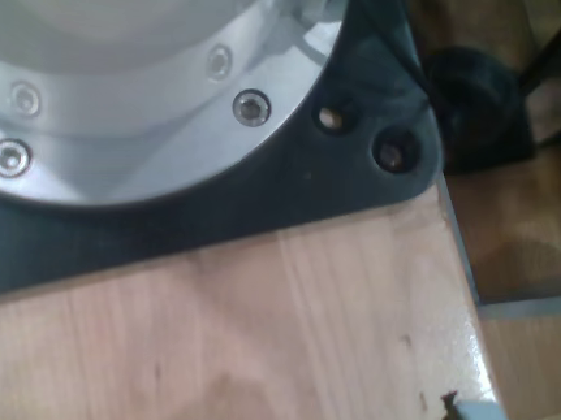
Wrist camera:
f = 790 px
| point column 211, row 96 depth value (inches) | 6.8 |
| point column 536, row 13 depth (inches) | 40.4 |
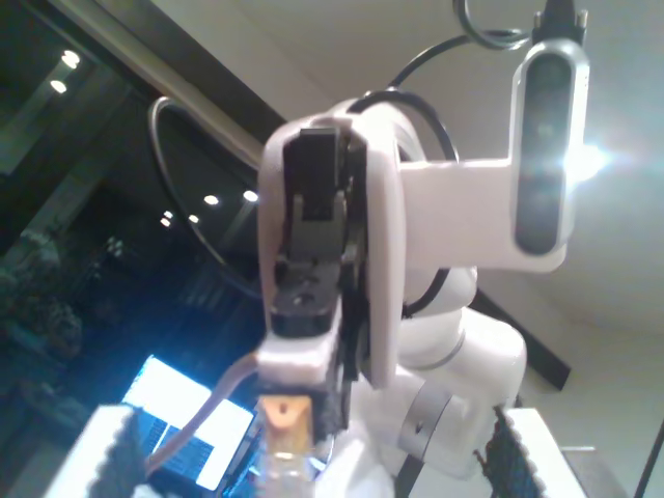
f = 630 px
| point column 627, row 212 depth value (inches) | 96.7 |
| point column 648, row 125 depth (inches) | 80.0 |
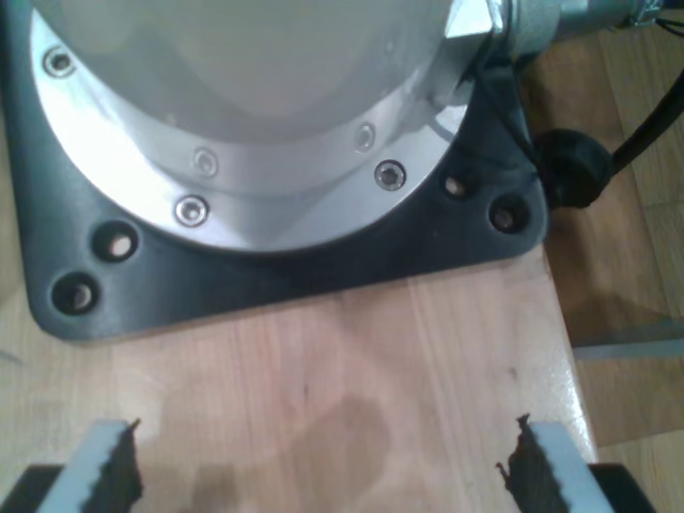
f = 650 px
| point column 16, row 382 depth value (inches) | 6.9 |
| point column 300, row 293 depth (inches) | 7.1 |
